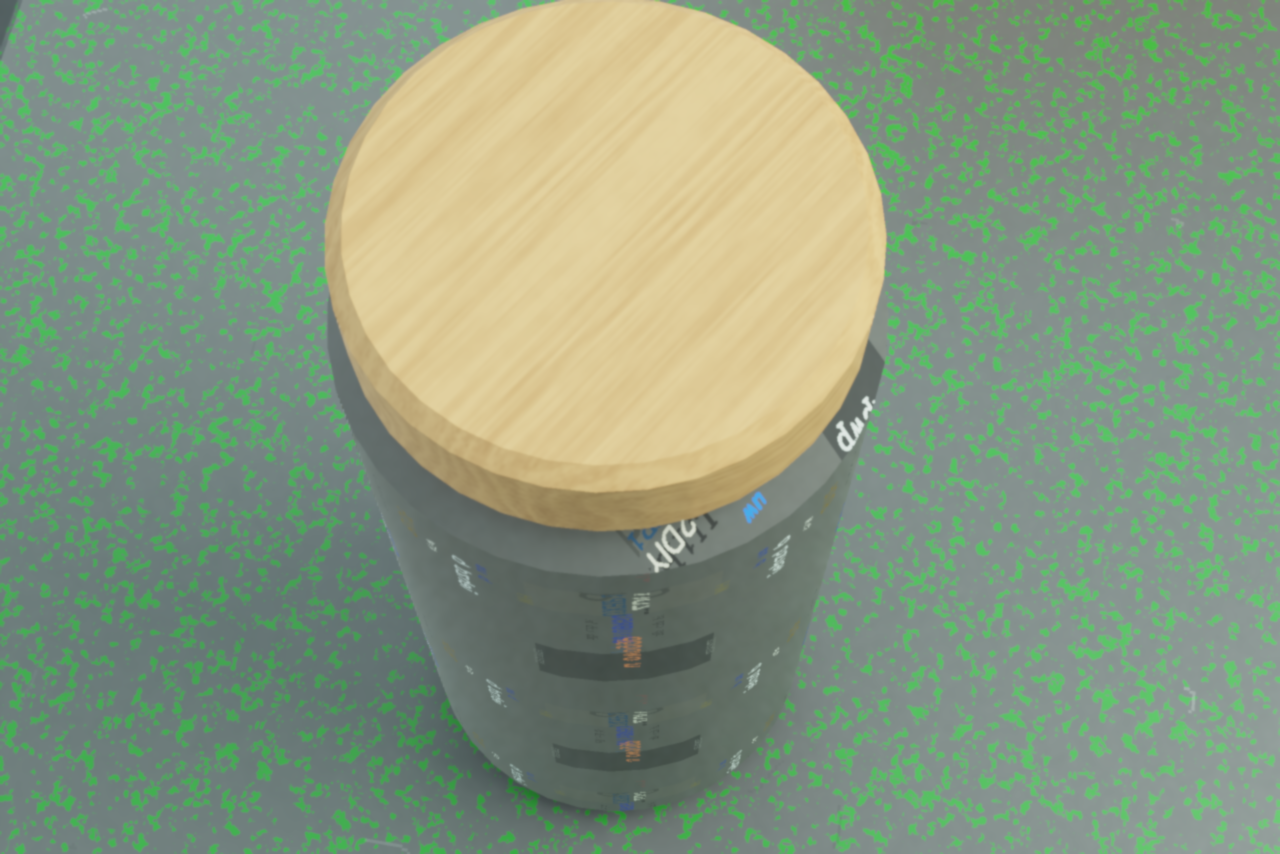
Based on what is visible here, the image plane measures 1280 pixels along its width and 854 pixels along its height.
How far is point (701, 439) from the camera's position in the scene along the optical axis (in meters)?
0.18

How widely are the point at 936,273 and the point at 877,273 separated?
0.554 ft

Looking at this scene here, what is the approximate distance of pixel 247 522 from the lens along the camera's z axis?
1.091 feet

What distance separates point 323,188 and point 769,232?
0.620 feet

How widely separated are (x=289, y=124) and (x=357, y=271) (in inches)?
7.44

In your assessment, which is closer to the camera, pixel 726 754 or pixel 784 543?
pixel 784 543

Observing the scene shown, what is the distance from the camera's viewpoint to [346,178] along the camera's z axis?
7.49 inches

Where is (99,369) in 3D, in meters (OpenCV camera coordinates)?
(-0.100, -0.011, 0.344)

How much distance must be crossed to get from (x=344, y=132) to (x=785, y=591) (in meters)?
0.17

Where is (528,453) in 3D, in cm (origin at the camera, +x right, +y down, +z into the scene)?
(-1.1, 0.3, 17.8)

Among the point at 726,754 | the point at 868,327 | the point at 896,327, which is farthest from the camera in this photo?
the point at 896,327

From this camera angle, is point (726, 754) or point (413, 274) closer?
point (413, 274)

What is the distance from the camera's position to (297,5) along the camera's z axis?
376mm

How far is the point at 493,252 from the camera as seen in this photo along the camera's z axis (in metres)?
0.19

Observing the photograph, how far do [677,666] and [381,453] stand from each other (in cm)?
5.3

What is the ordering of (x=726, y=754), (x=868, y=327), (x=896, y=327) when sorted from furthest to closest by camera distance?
1. (x=896, y=327)
2. (x=726, y=754)
3. (x=868, y=327)

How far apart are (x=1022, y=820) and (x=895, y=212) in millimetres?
118

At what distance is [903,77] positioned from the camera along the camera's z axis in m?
0.37

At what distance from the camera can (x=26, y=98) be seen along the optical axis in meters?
0.37

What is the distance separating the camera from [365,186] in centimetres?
19.0

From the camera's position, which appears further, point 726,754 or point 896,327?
point 896,327

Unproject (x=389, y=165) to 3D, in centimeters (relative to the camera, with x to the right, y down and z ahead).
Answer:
(-2.6, -2.7, 19.1)

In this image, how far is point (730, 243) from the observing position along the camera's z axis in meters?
0.19
